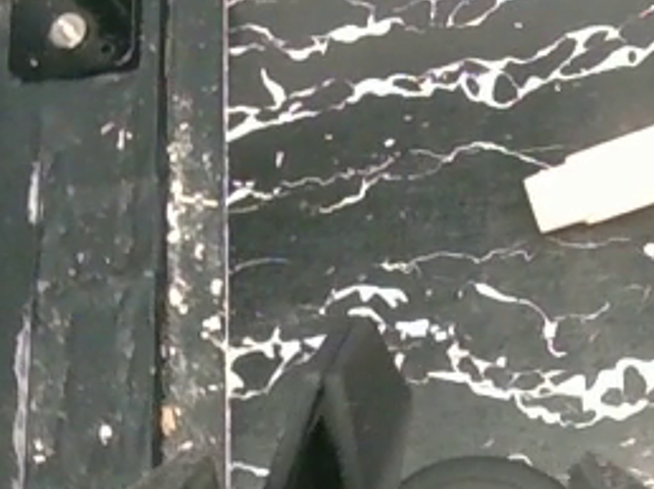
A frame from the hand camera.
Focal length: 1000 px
**Any idea how far pixel (188, 160) is from pixel (351, 62)? In mm, please. Just the number.**
94

**Estimate the camera's range to pixel (297, 44). In mm, please. Just the number.**
515

**What's farther from the viewpoint: pixel (528, 414) or pixel (269, 87)?**
pixel (269, 87)

